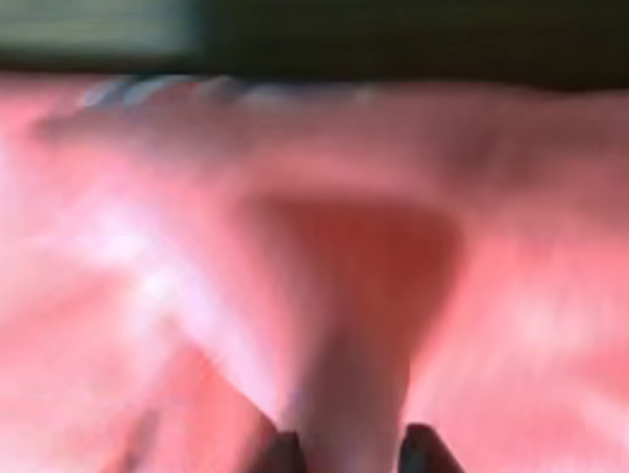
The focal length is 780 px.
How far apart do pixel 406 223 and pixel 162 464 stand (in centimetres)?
7.7

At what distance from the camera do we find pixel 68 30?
13.9 cm

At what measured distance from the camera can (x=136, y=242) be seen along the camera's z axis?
145mm

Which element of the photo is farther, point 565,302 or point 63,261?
point 63,261

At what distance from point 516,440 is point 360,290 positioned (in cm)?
3.7

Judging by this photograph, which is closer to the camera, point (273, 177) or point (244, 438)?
point (273, 177)

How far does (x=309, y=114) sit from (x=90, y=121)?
4.1 cm

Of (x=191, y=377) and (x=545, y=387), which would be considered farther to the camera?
(x=191, y=377)

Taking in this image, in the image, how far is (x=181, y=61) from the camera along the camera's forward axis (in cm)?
13.5

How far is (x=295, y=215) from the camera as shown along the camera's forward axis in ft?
0.436

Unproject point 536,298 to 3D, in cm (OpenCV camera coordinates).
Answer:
(3.5, 1.0, 12.3)

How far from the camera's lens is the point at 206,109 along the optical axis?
0.133 metres

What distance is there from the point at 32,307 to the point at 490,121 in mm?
101

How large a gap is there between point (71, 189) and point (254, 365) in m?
0.047

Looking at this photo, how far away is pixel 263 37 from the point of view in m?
0.128

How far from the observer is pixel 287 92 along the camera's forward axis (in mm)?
129

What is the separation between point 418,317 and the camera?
0.133 m

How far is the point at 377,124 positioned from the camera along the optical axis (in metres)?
0.124

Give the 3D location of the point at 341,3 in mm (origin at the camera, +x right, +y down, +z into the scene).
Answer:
(4, -36, 121)

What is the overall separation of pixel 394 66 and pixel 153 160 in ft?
0.149

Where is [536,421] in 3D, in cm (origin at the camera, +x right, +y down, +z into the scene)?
(3.8, 3.1, 13.2)
